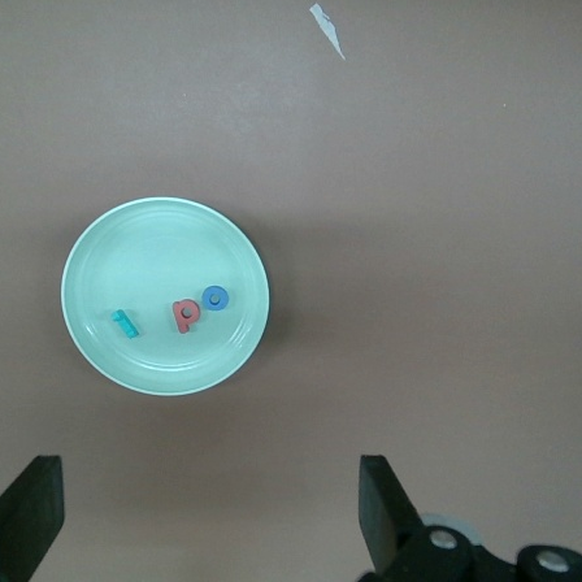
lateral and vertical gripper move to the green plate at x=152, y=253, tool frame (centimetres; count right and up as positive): (-8.0, 5.4)
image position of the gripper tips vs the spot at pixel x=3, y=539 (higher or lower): higher
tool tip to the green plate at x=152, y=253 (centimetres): 34.9
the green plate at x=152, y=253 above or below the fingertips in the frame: above
